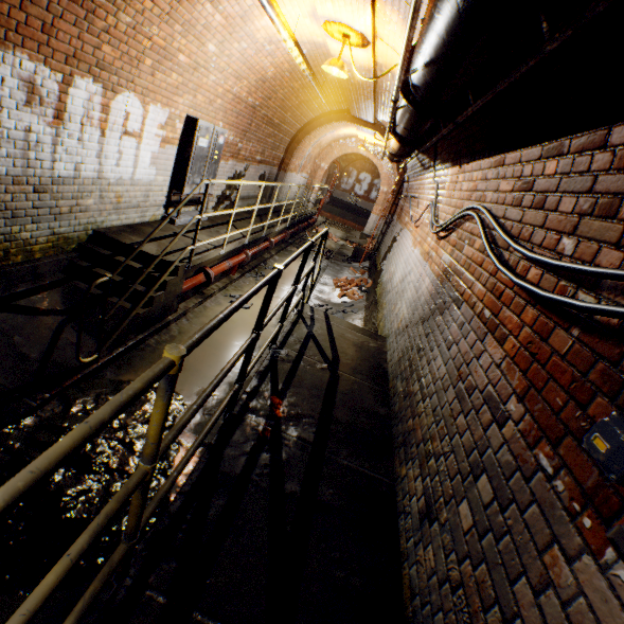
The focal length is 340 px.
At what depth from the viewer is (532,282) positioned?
1.84 meters

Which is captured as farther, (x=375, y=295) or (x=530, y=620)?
(x=375, y=295)

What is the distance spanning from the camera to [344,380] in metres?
3.70

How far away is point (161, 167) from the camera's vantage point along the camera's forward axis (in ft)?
18.9

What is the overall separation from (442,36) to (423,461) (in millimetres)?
2402

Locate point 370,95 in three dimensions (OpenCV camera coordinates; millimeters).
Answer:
(1359, -5058, 7887)

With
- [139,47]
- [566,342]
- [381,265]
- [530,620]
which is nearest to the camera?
[530,620]

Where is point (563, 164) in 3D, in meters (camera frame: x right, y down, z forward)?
(1.31, -0.77, 1.80)

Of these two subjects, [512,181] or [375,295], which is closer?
[512,181]

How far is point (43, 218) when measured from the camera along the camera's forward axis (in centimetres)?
402

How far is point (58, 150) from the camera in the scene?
12.6ft

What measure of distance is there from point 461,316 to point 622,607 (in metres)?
1.93

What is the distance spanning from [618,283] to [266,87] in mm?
8026

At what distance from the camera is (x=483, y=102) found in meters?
1.92

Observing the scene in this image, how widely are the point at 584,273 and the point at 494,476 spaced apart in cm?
95

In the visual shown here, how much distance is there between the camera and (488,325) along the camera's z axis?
7.08 feet

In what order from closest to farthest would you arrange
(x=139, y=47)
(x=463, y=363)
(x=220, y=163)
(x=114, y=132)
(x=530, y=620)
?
(x=530, y=620) → (x=463, y=363) → (x=139, y=47) → (x=114, y=132) → (x=220, y=163)

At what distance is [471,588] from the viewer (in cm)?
145

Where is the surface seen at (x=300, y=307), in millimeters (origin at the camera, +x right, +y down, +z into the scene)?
(-177, -64, 5047)

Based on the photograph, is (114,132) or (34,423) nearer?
(34,423)

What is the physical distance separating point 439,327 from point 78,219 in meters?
4.78

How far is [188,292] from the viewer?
19.0 ft

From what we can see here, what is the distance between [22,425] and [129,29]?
4.39 m
